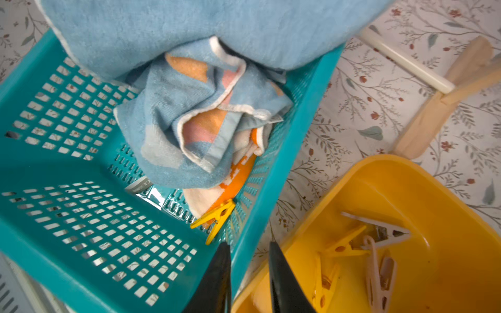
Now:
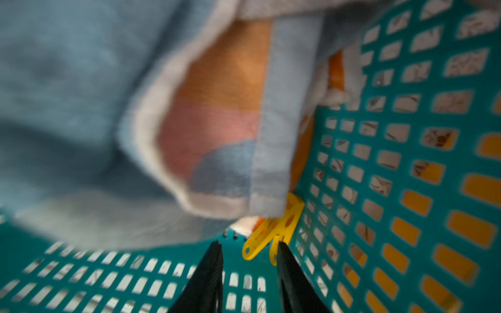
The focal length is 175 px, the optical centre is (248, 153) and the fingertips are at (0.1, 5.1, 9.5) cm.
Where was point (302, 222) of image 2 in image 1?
[231, 215]
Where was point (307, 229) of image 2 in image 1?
[233, 219]
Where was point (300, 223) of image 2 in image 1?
[230, 216]
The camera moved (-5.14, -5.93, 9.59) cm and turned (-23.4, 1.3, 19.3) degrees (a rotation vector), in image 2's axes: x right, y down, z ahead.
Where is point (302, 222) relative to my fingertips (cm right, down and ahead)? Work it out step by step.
Match in image 1: (231, 215)
Lens distortion: small
Without the rotation = (231, 215) rotated by (23.4, -1.3, -19.3) degrees = (237, 145)
Shift in y = 145 − 222 = -77 px
Pixels from centre = 145 − 153 = -8 px
Depth = (focal length × move down − pixels from centre × move ahead) ÷ shift = (175 × (-5.93) − (-8) × 9.59) ÷ (-77) = (-1037.75 − (-76.72)) ÷ (-77) = -961.03 ÷ (-77) = 12.5 cm
Right of the camera ≈ 3.8 cm
Down from the camera ≈ 4.6 cm
From the fingertips = (right, down, depth) − fingertips = (3.8, 4.6, 12.5) − (0.1, 5.1, 9.5) = (3.7, -0.5, 3.0) cm
Between the fingers? no
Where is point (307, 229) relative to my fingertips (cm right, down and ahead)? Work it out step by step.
Match in image 1: (233, 219)
Lens distortion: small
Without the rotation = (233, 219) rotated by (23.4, -1.3, -19.3) degrees = (240, 148)
Shift in y = 148 − 229 = -81 px
Pixels from centre = 148 − 153 = -5 px
Depth = (focal length × move down − pixels from centre × move ahead) ÷ shift = (175 × (-5.93) − (-5) × 9.59) ÷ (-81) = (-1037.75 − (-47.95)) ÷ (-81) = -989.8 ÷ (-81) = 12.2 cm
Right of the camera ≈ 4.1 cm
Down from the camera ≈ 4.9 cm
From the fingertips = (right, down, depth) − fingertips = (4.1, 4.9, 12.2) − (0.1, 5.1, 9.5) = (4.0, -0.2, 2.7) cm
Between the fingers? no
